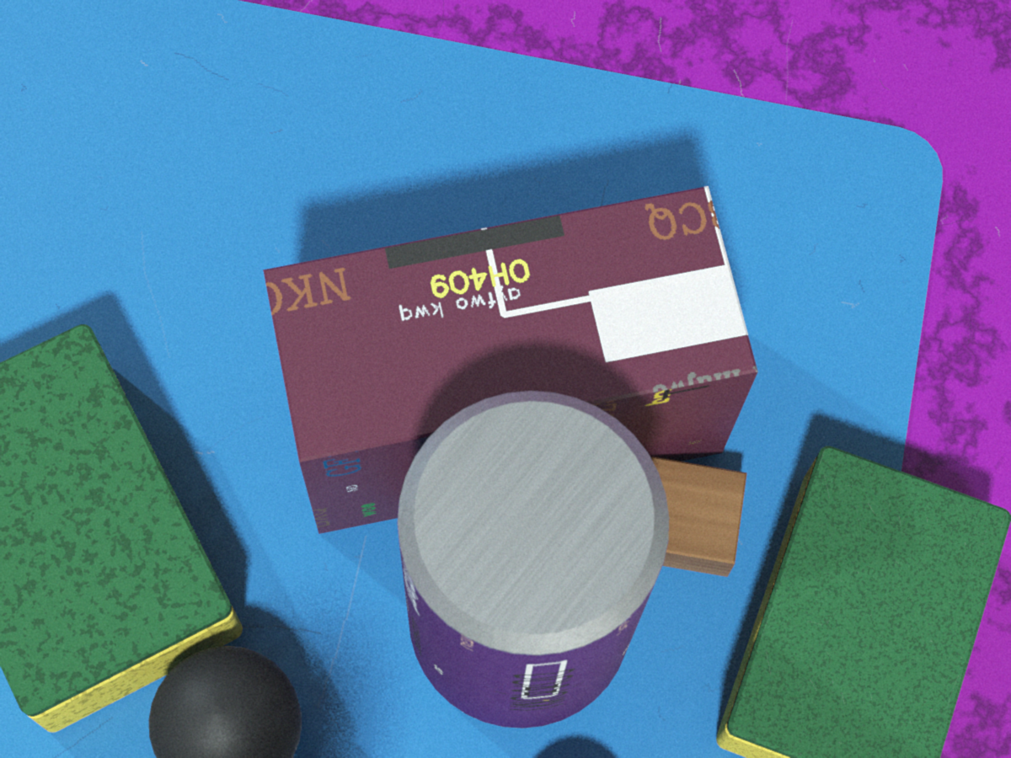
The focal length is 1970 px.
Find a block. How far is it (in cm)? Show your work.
Location: (702, 515)
Edges: (685, 569), (699, 465)
Size in pixels = sqrt((699 - 685)^2 + (569 - 465)^2) = 105 px
Actual size ≈ 3.1 cm
Distance = focal length * actual size / size in pixels = 1970 * 3.1 / 105 = 58.2 cm
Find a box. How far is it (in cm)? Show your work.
Location: (505, 327)
Edges: (288, 402), (741, 311)
Size in pixels = sqrt((741 - 288)^2 + (402 - 311)^2) = 462 px
Actual size ≈ 12.6 cm
Distance = focal length * actual size / size in pixels = 1970 * 12.6 / 462 = 53.7 cm
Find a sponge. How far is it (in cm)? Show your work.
Location: (865, 617)
Edges: (765, 593), (968, 662)
Size in pixels = sqrt((968 - 765)^2 + (662 - 593)^2) = 214 px
Actual size ≈ 6.0 cm
Distance = focal length * actual size / size in pixels = 1970 * 6.0 / 214 = 55.2 cm
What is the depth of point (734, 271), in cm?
62.7
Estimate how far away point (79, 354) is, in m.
0.575
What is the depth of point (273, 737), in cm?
54.1
